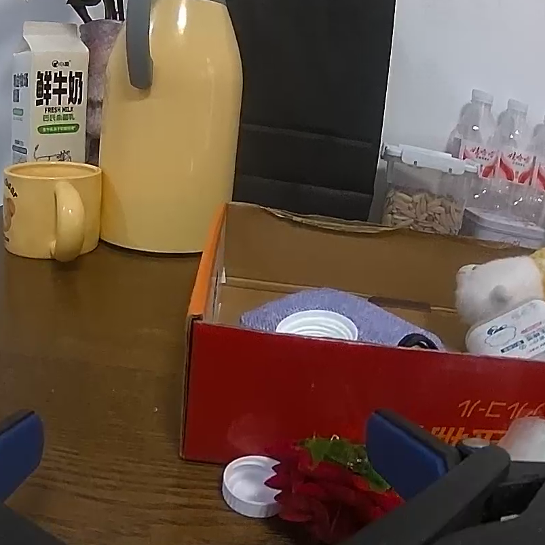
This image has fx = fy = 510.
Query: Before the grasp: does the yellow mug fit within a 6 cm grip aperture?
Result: No
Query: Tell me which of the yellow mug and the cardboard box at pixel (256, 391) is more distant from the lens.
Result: yellow mug
